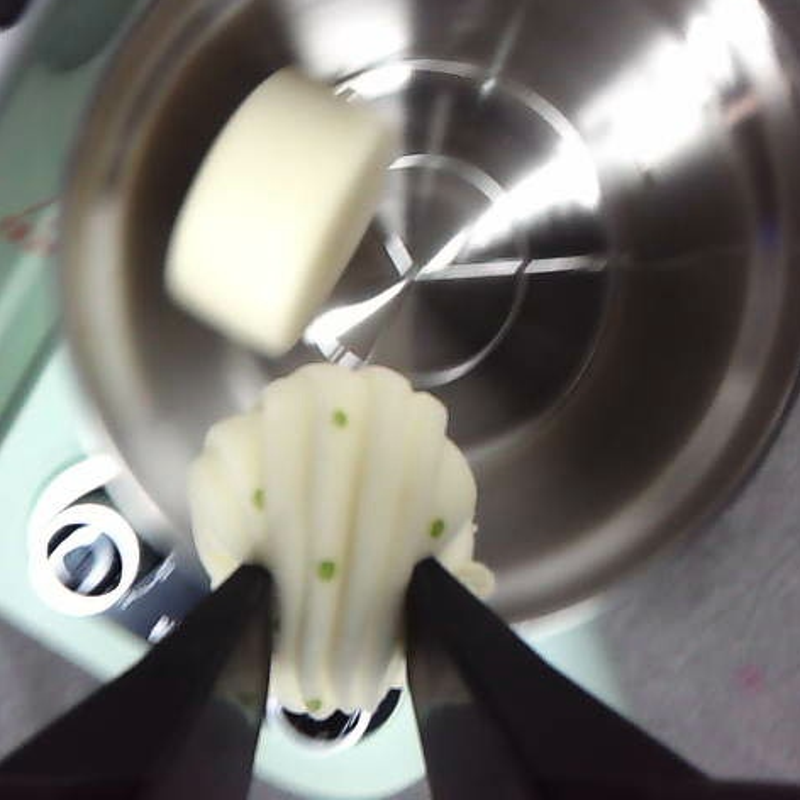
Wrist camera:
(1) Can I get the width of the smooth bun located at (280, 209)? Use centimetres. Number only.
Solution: 4.2
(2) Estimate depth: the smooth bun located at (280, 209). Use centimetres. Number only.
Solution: 16.5
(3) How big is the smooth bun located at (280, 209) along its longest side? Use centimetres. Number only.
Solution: 6.0
